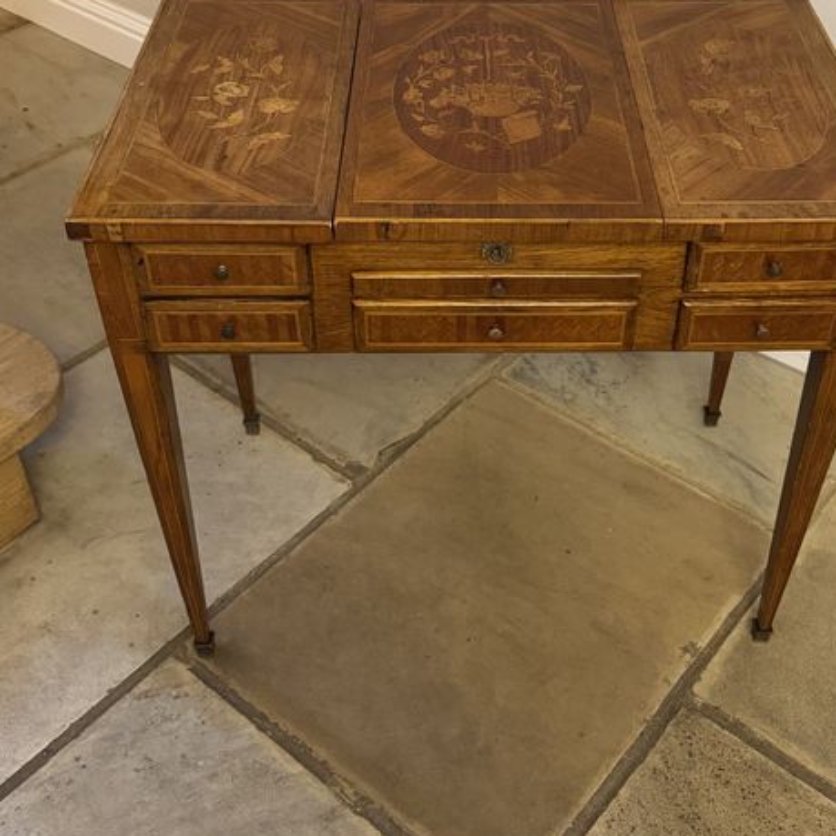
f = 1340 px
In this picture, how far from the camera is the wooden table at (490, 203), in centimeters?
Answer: about 133.8 centimeters
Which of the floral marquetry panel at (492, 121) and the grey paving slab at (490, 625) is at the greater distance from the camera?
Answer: the grey paving slab
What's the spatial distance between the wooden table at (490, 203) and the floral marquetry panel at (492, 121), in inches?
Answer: about 6.1 inches
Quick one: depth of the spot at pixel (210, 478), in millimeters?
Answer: about 2004 millimeters
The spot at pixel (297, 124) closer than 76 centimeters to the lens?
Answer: no
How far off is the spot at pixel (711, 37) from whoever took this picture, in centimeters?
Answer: about 161.6 centimeters
